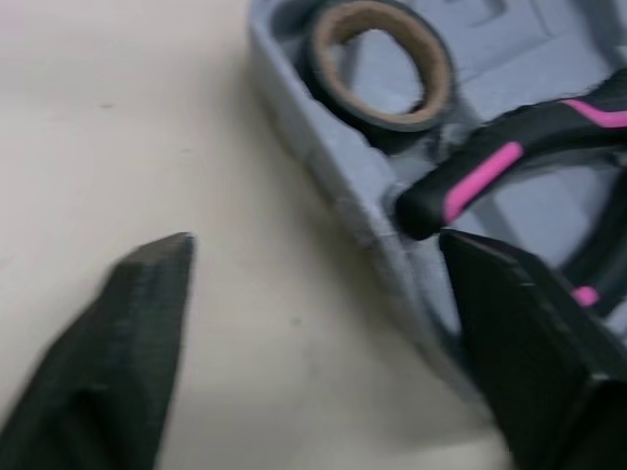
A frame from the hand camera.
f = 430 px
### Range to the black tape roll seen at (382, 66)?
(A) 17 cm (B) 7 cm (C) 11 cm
C

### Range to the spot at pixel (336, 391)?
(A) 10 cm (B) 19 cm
A

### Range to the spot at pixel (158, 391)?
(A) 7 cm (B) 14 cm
A

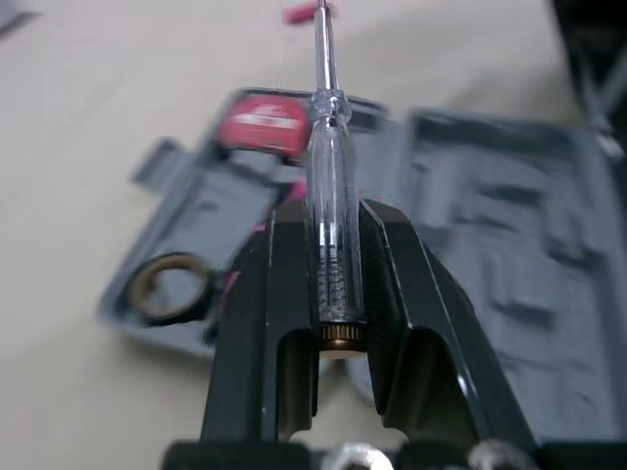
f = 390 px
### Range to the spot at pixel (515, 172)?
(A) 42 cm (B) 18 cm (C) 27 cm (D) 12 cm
C

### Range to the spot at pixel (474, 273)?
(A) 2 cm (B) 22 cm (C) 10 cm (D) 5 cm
B

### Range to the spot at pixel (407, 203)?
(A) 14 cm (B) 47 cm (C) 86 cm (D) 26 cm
D

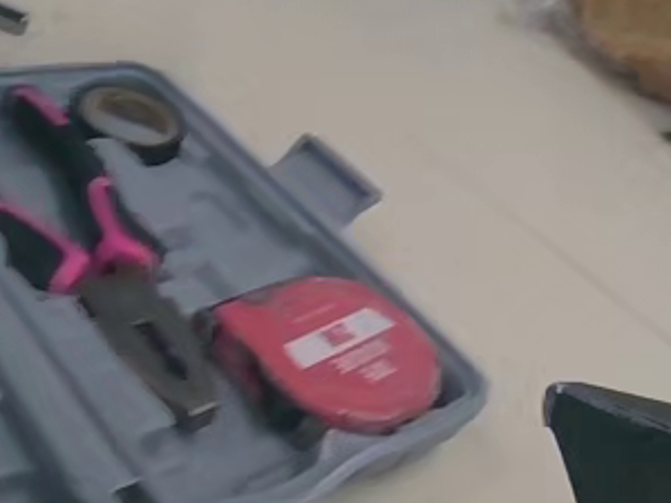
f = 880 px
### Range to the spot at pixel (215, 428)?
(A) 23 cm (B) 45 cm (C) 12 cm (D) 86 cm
A

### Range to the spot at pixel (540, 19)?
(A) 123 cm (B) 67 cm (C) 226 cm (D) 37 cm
B

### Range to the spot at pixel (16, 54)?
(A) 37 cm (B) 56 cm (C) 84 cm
A

